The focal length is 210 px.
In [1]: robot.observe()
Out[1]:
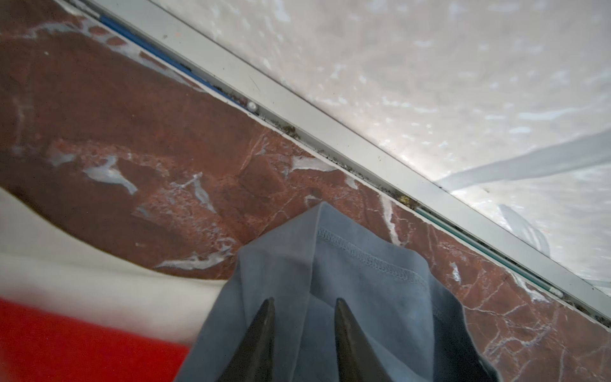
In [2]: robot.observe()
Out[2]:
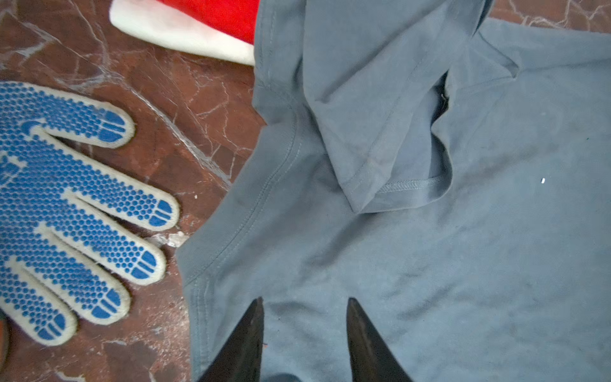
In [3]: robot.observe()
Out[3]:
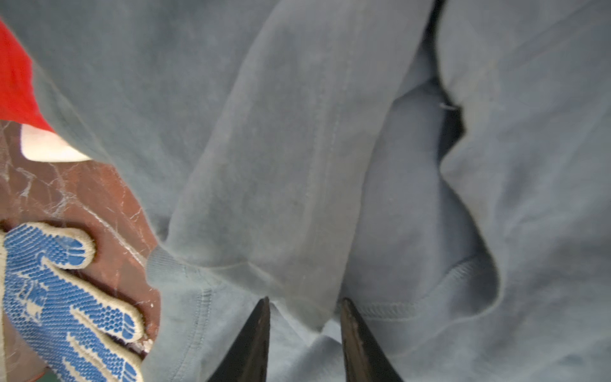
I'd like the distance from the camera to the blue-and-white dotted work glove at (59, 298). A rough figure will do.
19 centimetres
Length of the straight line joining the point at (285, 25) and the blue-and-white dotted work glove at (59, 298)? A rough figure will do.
28 centimetres
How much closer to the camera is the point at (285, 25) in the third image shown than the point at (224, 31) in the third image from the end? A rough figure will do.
7 centimetres
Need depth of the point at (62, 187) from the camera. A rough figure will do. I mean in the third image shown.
18 centimetres
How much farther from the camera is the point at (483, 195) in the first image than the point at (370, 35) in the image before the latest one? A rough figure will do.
3 centimetres
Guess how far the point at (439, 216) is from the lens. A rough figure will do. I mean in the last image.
9 centimetres
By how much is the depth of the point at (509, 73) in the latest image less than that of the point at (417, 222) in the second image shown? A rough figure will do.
11 centimetres
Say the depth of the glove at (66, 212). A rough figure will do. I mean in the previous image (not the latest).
16 centimetres
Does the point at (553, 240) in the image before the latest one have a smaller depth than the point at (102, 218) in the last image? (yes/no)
no
